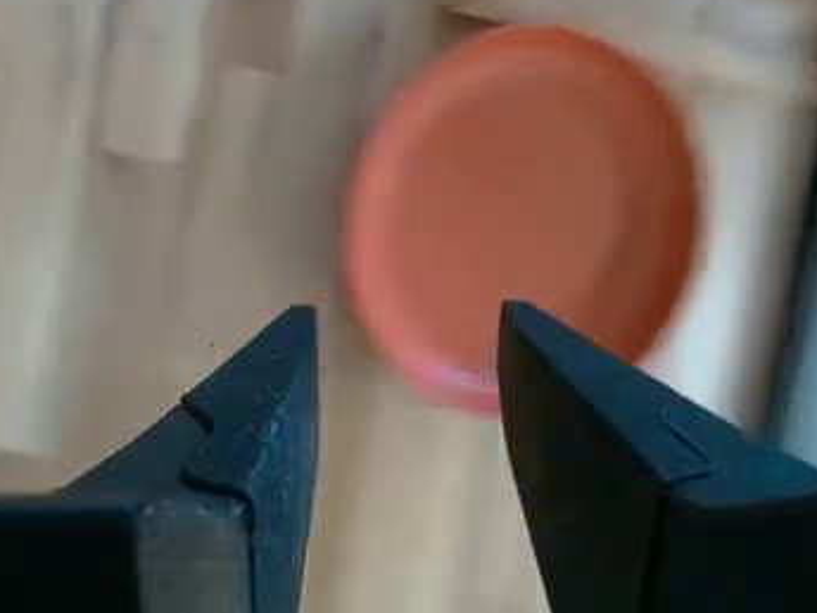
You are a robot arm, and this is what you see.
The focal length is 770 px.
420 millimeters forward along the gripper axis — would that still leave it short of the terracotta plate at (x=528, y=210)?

nope

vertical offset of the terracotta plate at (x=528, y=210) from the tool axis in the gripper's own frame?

88 millimeters down

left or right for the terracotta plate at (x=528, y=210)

right

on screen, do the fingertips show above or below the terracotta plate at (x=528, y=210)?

below

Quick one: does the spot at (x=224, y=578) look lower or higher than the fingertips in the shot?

lower

